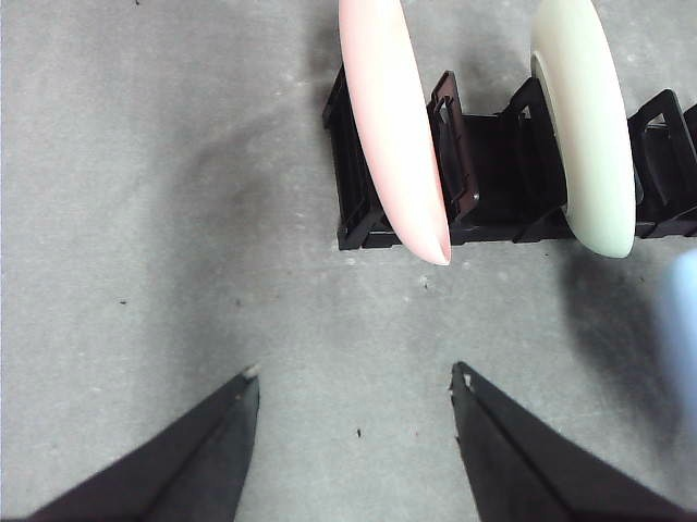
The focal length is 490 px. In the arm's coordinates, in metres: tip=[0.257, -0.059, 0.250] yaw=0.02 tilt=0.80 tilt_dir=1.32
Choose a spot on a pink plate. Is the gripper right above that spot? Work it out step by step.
Pink plate: at (392, 120)
Where the gripper would land: (269, 439)
Error right in the picture ≈ 0.036 m
Error up in the picture ≈ 0.139 m
Picture right, in the arm's axes = (cos(yaw), sin(yaw)) = (cos(0.02), sin(0.02)) = (1.000, 0.020)
Picture up, in the arm's axes = (-sin(yaw), cos(yaw)) = (-0.020, 1.000)
Move = error right * picture right + error up * picture up = 0.036 * (1.000, 0.020) + 0.139 * (-0.020, 1.000) = (0.033, 0.140) m
Target = tip + move = (0.257, -0.059) + (0.033, 0.140) = (0.290, 0.081) m
Length of the move = sqrt(0.033^2 + 0.140^2) = 0.144 m
Lined up (within 0.02 m)? 0.144 >= 0.02, so no
